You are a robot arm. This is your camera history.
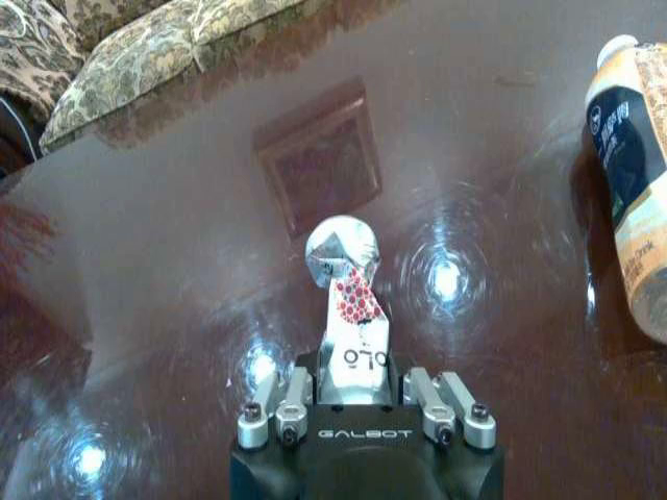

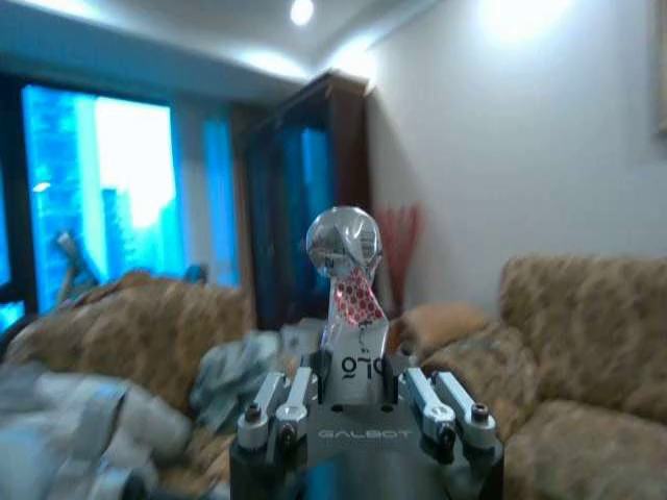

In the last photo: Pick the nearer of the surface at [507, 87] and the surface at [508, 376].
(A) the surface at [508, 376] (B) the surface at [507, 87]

(A) the surface at [508, 376]

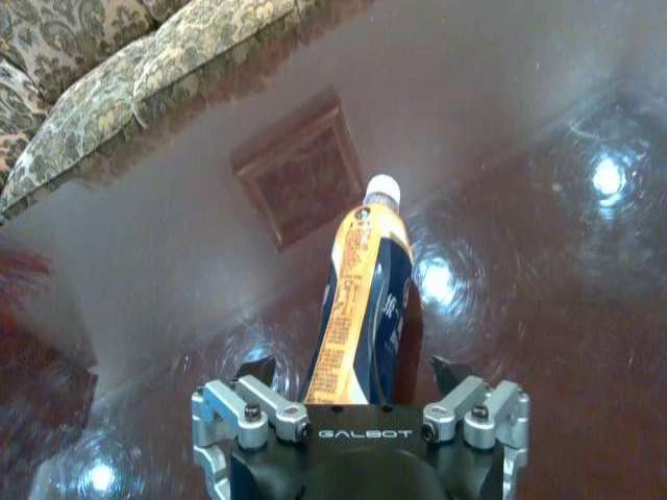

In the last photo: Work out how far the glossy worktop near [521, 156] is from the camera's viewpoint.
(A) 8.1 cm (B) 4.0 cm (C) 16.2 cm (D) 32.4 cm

(D) 32.4 cm

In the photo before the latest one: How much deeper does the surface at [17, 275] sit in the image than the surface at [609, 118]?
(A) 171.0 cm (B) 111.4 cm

(B) 111.4 cm

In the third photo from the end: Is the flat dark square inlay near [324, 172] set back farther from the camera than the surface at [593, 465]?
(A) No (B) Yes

(B) Yes

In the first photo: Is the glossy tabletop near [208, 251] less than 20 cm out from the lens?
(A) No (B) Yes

(A) No

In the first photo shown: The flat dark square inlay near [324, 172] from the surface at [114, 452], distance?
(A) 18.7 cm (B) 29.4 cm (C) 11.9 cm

(B) 29.4 cm

